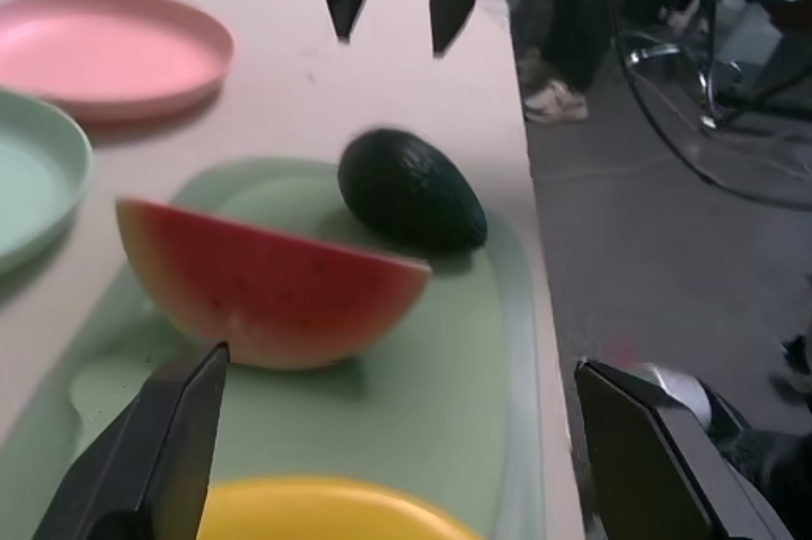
Ignore everything else; how wide is the avocado @ (406, 192)?
2.2 in.
Estimate the distance from the camera to the watermelon wedge @ (294, 302).
10.1 in.
The length of the avocado @ (406, 192) is what?
3.7 in.
What would a ruler say the watermelon wedge @ (294, 302) is, lengthwise?
4.3 in.
How far apart are the avocado @ (406, 192) and the watermelon wedge @ (294, 302) in real space, point to point?
4.6 in.
